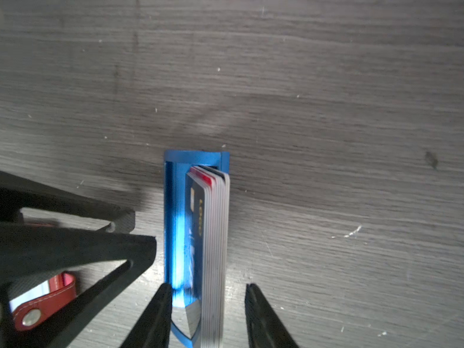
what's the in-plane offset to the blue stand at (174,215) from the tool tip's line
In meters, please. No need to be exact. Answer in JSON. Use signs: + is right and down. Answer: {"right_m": -0.03, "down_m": -0.01}
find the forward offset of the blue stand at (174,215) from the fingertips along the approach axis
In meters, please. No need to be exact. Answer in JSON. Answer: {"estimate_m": 0.04}
